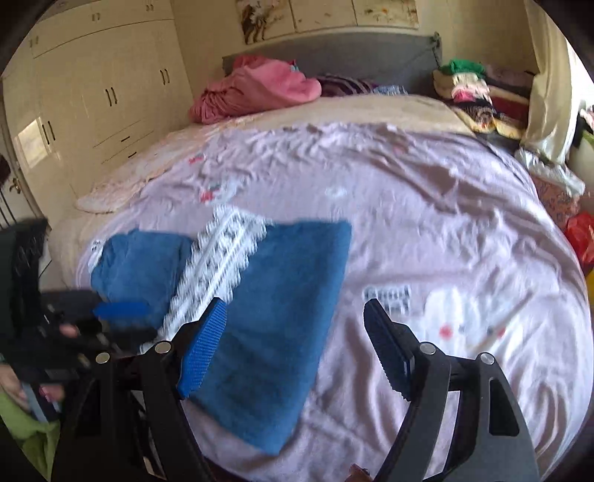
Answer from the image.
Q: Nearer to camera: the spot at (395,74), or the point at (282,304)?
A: point at (282,304)
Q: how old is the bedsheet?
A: Can't tell the bedsheet's age from a photo.
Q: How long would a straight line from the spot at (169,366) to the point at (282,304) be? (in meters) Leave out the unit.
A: 0.142
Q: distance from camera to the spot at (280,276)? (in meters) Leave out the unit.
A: 0.222
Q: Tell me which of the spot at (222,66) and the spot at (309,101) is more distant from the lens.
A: spot at (222,66)
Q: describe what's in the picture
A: A bedroom with a blue fabric item with white lace trim lying on a lavender-sheeted bed, a pink cloth and a stack of folded fabrics toward the far end, cream cabinets on the left, and black gripper jaws in the foreground.
